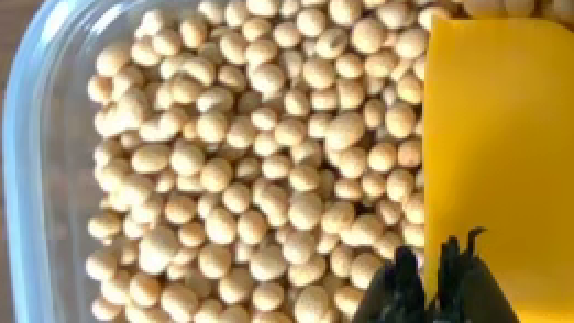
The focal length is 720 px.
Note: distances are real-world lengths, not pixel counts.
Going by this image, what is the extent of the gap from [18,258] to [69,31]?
48 mm

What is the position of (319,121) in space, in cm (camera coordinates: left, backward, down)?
(-0.7, -14.6, -0.8)

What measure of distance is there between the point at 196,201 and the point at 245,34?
3.7 cm

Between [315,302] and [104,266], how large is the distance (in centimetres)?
4.6

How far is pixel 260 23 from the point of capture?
14.8 cm

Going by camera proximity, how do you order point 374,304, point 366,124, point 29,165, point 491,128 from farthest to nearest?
point 29,165 → point 366,124 → point 491,128 → point 374,304

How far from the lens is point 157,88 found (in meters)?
0.156

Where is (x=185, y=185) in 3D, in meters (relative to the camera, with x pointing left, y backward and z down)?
(0.020, -0.157, 0.005)

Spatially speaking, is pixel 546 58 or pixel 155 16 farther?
pixel 155 16

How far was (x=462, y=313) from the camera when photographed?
0.258 feet

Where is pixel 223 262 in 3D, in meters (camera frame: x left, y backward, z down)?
(0.012, -0.155, 0.020)

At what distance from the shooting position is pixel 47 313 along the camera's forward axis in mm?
165

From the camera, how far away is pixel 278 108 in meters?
0.150

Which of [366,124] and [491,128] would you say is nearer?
[491,128]

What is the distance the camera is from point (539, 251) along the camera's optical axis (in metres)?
0.111

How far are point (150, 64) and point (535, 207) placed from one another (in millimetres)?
87

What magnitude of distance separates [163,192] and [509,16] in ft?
0.267

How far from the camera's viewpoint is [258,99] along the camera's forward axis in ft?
0.497

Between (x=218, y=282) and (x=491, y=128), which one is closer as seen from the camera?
(x=491, y=128)

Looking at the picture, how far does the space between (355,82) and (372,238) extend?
0.031 metres

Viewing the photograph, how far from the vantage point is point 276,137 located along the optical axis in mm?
149

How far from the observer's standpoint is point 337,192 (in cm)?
14.7

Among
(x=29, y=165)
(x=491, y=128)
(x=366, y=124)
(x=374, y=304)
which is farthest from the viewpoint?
(x=29, y=165)
